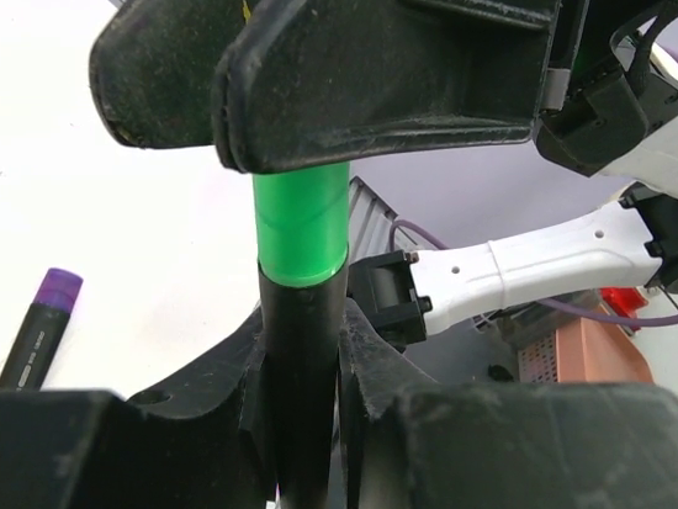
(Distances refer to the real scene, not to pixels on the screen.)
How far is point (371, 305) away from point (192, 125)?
1.134 ft

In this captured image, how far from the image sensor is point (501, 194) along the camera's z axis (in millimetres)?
691

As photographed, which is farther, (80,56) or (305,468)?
(80,56)

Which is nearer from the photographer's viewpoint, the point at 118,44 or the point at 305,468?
the point at 118,44

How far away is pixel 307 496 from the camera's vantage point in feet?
0.376

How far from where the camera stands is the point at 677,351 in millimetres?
1022

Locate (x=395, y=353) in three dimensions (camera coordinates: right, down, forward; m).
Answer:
(0.011, 0.020, 0.096)

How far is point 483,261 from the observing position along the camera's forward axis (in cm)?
40.8

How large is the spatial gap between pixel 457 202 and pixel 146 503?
0.707 metres

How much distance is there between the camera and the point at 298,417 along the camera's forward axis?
0.101 metres

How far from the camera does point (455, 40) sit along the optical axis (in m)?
0.094

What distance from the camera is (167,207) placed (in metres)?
0.477

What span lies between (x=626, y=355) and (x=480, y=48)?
2.882ft

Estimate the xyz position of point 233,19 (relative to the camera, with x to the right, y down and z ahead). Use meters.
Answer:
(-0.016, -0.036, 0.072)

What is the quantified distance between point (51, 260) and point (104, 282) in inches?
1.68

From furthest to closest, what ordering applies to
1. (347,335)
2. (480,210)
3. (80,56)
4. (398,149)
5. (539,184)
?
1. (480,210)
2. (539,184)
3. (80,56)
4. (347,335)
5. (398,149)

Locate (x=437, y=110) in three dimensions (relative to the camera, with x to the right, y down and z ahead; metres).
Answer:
(0.019, -0.029, 0.096)

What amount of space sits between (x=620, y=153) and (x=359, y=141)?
0.679 feet

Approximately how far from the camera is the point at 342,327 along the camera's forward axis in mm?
110

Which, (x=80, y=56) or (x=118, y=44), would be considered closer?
(x=118, y=44)

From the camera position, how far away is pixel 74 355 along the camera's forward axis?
1.150ft

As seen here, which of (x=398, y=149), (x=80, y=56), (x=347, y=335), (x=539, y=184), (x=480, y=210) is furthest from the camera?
(x=480, y=210)
